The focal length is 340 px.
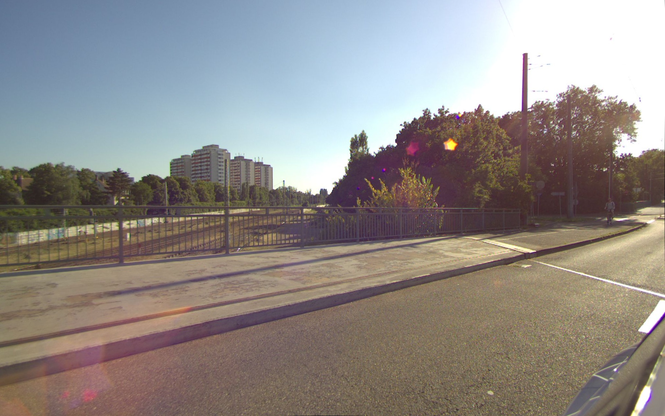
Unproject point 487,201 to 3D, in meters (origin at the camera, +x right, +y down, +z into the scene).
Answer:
(9.11, -0.16, 19.68)

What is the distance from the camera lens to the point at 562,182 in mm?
51400

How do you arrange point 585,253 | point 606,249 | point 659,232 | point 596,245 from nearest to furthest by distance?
point 585,253 → point 606,249 → point 596,245 → point 659,232

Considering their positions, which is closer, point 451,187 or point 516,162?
point 451,187

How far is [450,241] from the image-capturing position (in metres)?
12.4

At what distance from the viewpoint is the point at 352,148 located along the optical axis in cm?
5089

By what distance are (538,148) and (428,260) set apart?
52148mm

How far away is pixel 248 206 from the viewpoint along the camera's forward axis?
30.6 ft

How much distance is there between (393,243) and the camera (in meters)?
11.5

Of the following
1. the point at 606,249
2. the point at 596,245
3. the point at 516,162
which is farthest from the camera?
the point at 516,162

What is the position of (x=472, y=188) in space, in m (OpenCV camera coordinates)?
(8.40, -0.87, 19.93)

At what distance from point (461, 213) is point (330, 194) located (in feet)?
47.0

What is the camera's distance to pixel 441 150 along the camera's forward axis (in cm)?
2393

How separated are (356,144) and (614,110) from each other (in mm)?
35914

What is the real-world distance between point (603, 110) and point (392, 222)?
52934 millimetres

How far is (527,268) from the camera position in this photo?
844cm

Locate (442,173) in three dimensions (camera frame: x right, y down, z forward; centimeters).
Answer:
(698, -181, 2093)

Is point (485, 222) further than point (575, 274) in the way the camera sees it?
Yes

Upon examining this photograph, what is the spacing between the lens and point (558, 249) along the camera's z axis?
467 inches

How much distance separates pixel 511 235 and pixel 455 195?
20.2ft

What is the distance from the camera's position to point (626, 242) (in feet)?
46.6

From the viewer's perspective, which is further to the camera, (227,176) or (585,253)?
(227,176)

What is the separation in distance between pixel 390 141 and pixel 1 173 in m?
90.4
